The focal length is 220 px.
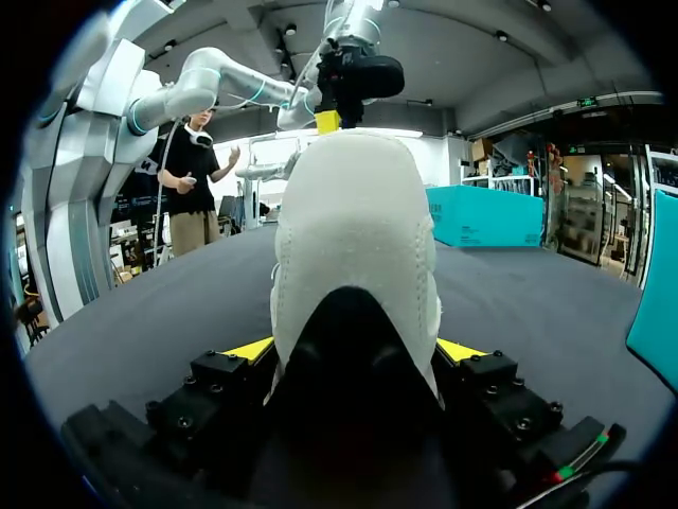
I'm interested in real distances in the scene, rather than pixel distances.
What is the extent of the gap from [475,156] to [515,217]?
4.914 meters

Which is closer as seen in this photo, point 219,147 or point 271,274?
point 271,274

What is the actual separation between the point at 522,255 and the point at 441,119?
5525 mm

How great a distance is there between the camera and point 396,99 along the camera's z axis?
4.085 meters

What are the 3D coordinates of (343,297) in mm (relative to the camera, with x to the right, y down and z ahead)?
(-4, 12, 71)

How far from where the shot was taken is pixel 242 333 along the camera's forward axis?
15.6cm

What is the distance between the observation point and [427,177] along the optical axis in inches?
186.47

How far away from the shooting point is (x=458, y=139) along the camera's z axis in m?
4.400

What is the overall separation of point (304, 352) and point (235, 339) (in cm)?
11.1

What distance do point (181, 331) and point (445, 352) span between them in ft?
0.666

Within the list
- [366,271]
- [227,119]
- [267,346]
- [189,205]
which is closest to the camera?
[366,271]

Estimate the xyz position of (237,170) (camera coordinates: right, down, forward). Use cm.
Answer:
(-110.0, -84.6, 174.6)

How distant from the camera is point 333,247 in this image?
7.1 centimetres

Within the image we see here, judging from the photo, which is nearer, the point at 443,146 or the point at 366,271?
the point at 366,271

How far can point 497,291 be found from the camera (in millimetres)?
223

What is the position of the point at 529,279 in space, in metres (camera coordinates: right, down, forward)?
(0.248, 0.026, 0.248)

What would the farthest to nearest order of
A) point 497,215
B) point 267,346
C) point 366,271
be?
point 497,215 → point 267,346 → point 366,271

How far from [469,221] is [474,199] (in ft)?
0.159

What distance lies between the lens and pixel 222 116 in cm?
398.6

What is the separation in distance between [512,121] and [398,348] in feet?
15.877

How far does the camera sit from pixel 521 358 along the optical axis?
111 mm

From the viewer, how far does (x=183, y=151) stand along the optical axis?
2.894 feet

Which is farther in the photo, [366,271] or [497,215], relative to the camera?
[497,215]
